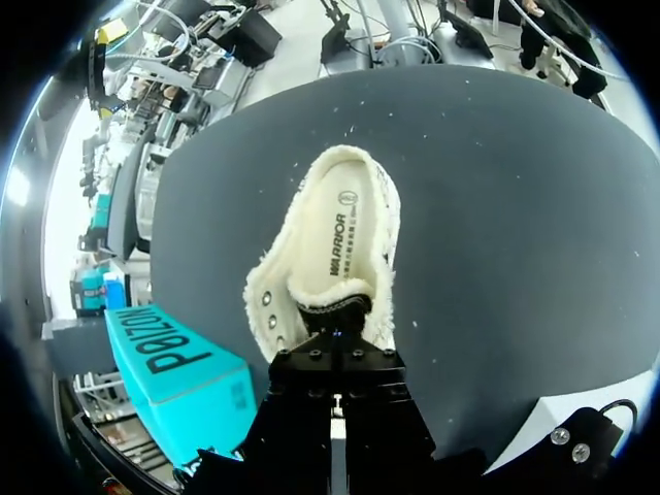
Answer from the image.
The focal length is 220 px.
* **sensor-to-point at column 281, row 141 distance:** 0.240 m.
* **estimated 3D distance, the insole at column 345, row 232 to the point at column 284, row 80:** 1.701 m.
* **range to the insole at column 345, row 232:** 0.170 m.
* **the point at column 284, row 80 or the point at column 365, row 187 farther away:** The point at column 284, row 80.
* **the point at column 416, row 339 minus the point at column 385, row 248 depth:** 0.062 m.
